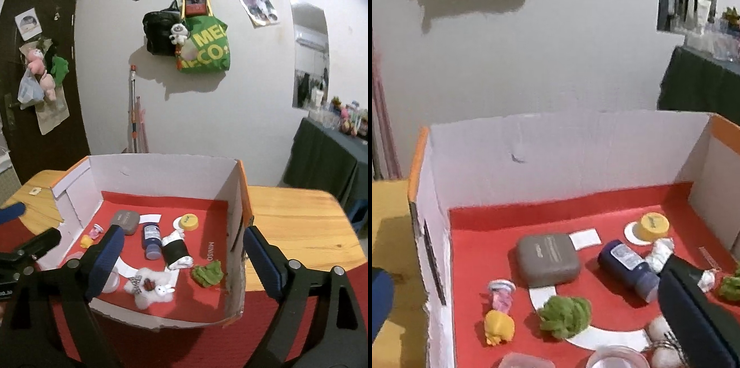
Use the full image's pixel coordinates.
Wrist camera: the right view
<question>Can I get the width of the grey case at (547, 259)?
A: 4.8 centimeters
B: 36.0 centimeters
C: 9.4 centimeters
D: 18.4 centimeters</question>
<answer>A</answer>
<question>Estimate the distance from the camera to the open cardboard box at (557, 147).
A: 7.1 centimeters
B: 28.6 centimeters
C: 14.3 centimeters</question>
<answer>B</answer>
